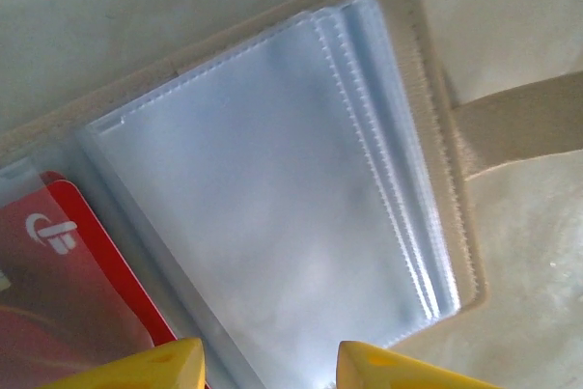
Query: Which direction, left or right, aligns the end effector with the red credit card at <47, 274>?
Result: left
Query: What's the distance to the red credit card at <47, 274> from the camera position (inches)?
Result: 3.3 inches
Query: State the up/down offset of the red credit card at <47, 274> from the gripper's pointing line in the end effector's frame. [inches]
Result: up by 1.0 inches
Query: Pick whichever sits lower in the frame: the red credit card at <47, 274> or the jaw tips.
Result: the jaw tips
